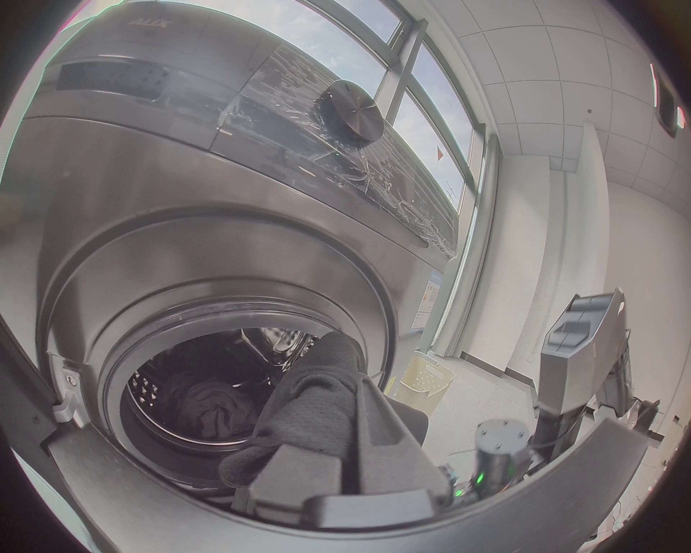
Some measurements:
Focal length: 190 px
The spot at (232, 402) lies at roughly 287mm from the camera.
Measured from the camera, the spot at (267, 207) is 120mm away.
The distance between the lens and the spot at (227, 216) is 109mm.
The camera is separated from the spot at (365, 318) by 229mm.
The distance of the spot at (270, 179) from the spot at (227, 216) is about 39mm.
